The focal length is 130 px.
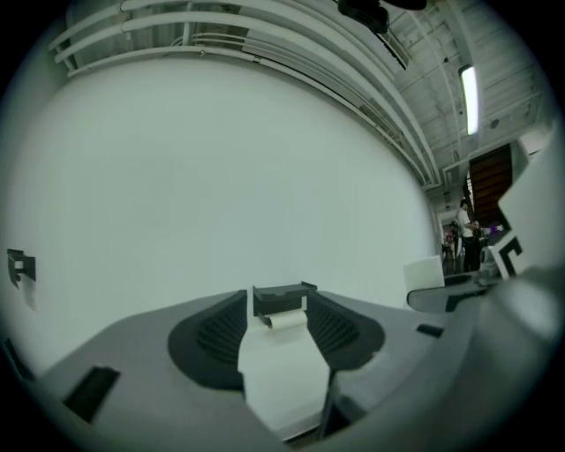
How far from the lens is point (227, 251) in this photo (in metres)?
0.36

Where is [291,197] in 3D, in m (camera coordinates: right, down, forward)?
(0.032, -0.106, 0.490)

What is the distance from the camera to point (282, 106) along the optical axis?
61.0 centimetres

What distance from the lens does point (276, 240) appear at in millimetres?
428

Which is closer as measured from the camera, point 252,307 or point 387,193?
point 252,307

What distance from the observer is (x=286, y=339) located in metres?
0.36

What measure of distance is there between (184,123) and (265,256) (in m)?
0.58

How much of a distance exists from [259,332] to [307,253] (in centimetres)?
30.4

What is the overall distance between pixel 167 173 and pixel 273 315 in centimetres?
52.7

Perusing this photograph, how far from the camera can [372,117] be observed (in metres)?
1.09

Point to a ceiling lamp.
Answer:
(467, 88)

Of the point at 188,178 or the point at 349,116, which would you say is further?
the point at 349,116

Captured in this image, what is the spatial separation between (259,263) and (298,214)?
227 mm

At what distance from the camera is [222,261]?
0.34 metres

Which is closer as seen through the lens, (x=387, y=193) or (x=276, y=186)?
(x=276, y=186)

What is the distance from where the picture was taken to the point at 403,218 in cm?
103.4

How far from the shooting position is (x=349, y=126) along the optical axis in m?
0.93

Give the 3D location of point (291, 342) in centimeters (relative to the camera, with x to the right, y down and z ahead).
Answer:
(2.9, 40.2, 36.7)
